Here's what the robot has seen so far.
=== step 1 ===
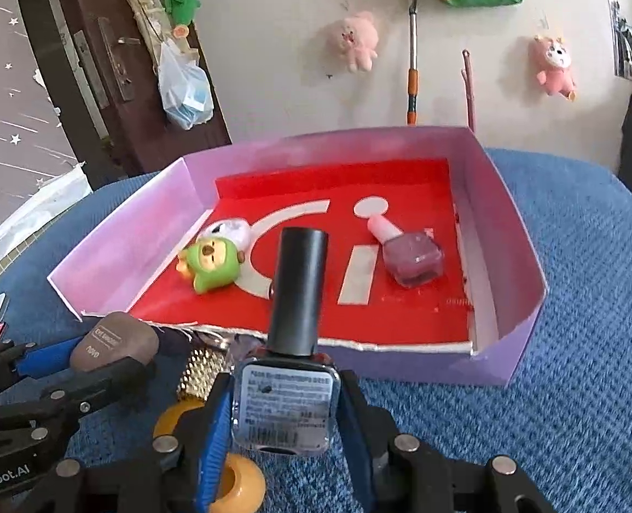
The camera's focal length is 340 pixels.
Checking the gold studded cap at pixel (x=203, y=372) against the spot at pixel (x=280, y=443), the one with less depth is the spot at pixel (x=280, y=443).
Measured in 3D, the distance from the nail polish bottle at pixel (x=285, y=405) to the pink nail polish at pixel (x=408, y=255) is 14.6 centimeters.
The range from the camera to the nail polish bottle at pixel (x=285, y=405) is 10.0 centimeters.
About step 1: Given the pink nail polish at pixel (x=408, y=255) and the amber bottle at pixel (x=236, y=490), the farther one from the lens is the pink nail polish.
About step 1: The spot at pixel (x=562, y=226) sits 24.7 centimeters from the camera.
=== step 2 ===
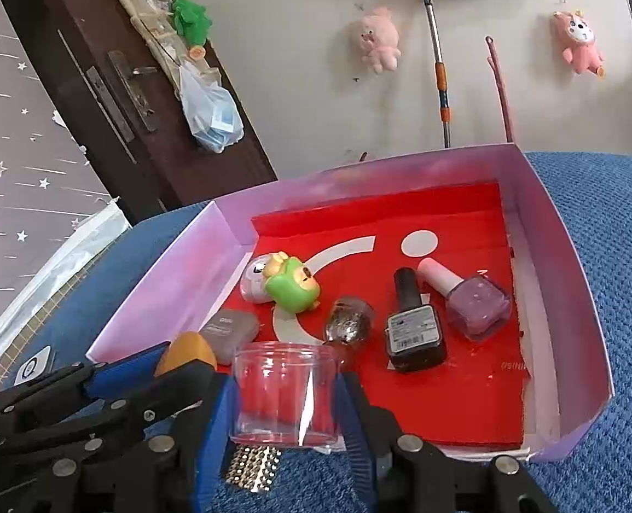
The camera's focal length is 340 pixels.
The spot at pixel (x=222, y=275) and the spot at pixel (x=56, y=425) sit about 27.4 centimeters from each other.
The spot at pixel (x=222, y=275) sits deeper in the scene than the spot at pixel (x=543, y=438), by 23.6 centimeters.
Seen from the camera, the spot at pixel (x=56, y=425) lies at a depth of 8.8 centimeters.
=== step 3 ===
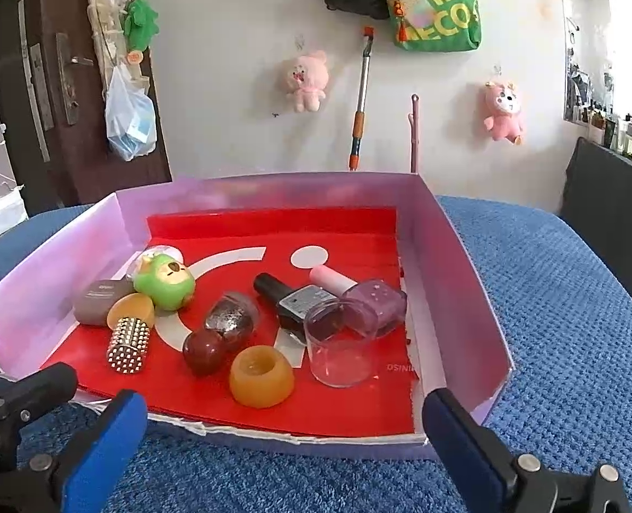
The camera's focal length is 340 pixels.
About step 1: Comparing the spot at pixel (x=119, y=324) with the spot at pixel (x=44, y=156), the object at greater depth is the spot at pixel (x=44, y=156).
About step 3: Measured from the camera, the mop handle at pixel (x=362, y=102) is 111.5 centimeters away.
